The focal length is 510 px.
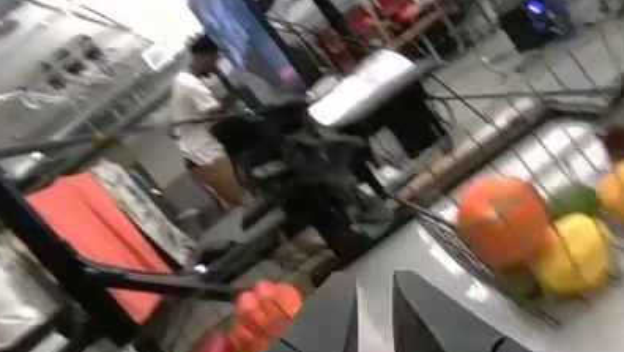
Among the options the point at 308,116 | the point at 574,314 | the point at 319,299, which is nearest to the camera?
the point at 319,299

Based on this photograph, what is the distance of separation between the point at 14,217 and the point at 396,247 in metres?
0.547

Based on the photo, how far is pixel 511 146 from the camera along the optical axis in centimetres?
79.3

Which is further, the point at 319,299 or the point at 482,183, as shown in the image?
the point at 482,183

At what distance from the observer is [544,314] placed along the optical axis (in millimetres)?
403

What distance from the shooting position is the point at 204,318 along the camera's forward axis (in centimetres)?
85.4

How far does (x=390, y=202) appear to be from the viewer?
0.858 m

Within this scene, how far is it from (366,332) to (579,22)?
5.111m

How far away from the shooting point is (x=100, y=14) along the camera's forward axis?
4.257 metres

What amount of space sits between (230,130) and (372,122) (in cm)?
65.5

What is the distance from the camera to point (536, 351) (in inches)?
14.70

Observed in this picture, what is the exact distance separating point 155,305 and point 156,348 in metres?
0.069

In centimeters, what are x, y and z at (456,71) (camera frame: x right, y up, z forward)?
(141.2, 101.2, 501.2)

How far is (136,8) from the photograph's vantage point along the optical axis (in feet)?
14.159

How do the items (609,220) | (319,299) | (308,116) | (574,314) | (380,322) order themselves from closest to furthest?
(319,299) < (574,314) < (609,220) < (380,322) < (308,116)

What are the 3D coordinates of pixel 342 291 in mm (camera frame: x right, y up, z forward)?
(6, -21, 92)

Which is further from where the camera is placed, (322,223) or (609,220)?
(322,223)

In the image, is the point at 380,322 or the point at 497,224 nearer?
the point at 497,224

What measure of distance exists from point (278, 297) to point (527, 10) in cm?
505.7

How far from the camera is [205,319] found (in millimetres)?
855

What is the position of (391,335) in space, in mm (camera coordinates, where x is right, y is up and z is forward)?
(85, -169, 529)

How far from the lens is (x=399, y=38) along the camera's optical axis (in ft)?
16.037

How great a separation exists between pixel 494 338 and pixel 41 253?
78.5 centimetres
